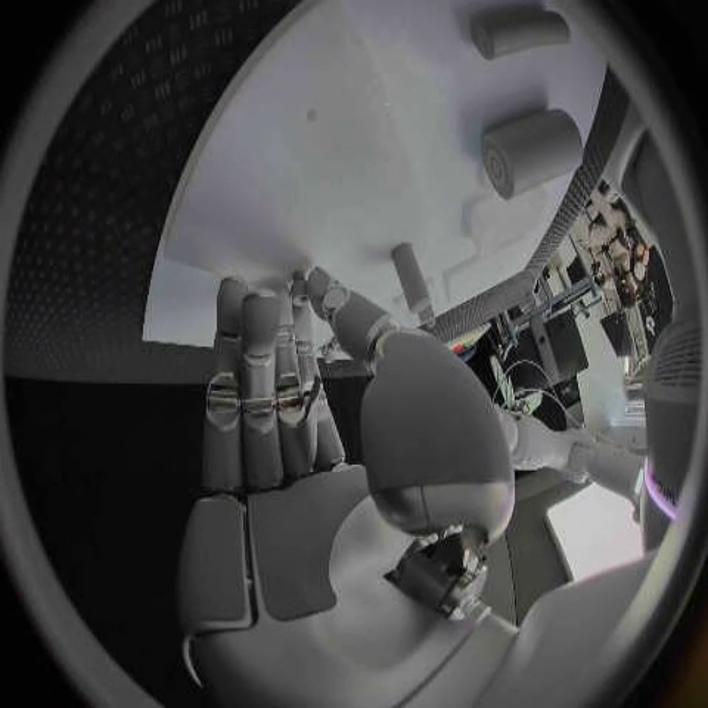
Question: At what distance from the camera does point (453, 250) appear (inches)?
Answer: 6.5 in

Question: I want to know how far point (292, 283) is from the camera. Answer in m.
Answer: 0.119 m

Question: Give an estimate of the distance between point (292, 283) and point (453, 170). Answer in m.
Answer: 0.115 m

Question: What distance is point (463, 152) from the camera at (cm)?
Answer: 7.9 cm

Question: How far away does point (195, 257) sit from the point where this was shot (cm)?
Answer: 8.0 cm

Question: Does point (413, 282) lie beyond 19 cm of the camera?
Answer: No

